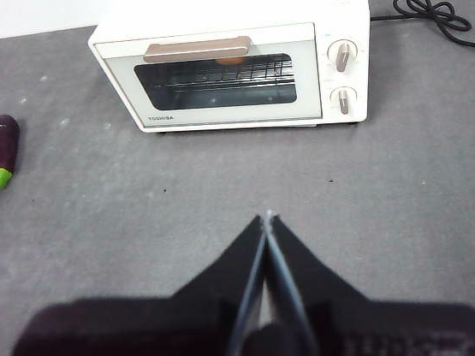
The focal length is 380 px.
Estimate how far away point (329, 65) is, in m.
0.496
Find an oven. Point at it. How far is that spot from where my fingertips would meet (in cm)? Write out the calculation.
Where the fingertips would meet: pixel (269, 223), depth ≈ 13.4 cm
Oven: pixel (238, 40), depth ≈ 47.0 cm
Ahead = object depth − fingertip depth = 47.0 − 13.4 = 33.6 cm
Right of the fingertips ≈ -3.8 cm
Down from the fingertips ≈ -15.9 cm
Straight-line distance = √(ahead² + right² + down²) = √(33.6² + (-3.8)² + (-15.9)²) = 37.4 cm
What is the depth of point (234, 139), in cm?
62.3
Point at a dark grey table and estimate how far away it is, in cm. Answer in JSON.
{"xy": [417, 186], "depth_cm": 51.7}
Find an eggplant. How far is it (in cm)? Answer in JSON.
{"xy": [3, 146], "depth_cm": 64.9}
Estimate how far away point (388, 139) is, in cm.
57.5
